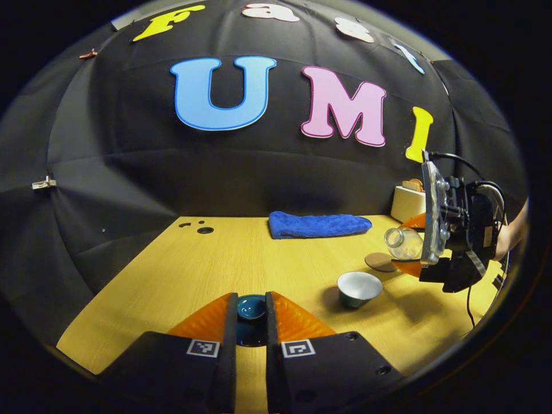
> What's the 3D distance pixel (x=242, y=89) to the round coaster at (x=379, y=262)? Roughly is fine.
Roughly 66 cm in a straight line.
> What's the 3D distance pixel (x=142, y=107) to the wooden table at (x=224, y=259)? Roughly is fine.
Roughly 59 cm in a straight line.
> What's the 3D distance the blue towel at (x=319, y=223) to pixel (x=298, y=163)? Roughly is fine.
Roughly 24 cm in a straight line.
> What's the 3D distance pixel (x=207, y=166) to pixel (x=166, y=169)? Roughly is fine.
Roughly 14 cm in a straight line.
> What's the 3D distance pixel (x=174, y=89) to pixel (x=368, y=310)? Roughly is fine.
Roughly 79 cm in a straight line.
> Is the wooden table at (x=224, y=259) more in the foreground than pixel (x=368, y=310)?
no
